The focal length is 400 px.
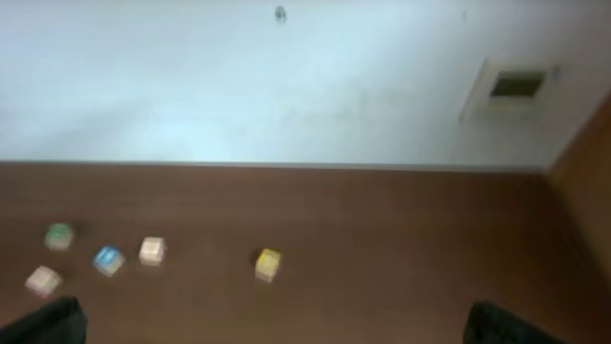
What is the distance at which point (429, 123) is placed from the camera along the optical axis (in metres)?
0.791

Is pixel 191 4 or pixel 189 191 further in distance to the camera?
pixel 189 191

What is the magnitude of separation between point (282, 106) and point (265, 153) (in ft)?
0.420

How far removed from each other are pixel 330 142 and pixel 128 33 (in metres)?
0.419

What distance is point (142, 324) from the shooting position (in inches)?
23.75

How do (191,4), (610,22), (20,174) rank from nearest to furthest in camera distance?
(191,4), (610,22), (20,174)

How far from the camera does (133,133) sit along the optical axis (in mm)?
767

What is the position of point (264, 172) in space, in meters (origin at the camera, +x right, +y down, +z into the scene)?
(-0.088, 0.000, 0.837)

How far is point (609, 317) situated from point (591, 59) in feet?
1.380

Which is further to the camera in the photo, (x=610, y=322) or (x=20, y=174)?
(x=20, y=174)

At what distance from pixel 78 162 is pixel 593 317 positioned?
0.992 meters

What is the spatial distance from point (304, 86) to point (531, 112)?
0.430 m

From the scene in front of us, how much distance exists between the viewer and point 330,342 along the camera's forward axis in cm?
61.3

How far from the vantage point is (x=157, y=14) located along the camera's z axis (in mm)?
588

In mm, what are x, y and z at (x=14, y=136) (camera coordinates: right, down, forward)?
(-589, -73, 756)

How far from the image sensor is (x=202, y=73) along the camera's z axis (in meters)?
0.673

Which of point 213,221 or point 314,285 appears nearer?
point 314,285

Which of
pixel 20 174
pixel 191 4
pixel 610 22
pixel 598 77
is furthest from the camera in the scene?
pixel 20 174

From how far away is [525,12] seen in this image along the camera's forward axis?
627mm

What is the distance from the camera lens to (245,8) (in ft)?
1.939

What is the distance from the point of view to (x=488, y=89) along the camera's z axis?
0.732 metres

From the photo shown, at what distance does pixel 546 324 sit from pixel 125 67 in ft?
2.645

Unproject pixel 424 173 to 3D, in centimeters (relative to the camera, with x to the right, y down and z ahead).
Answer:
(24.9, 0.2, 86.9)
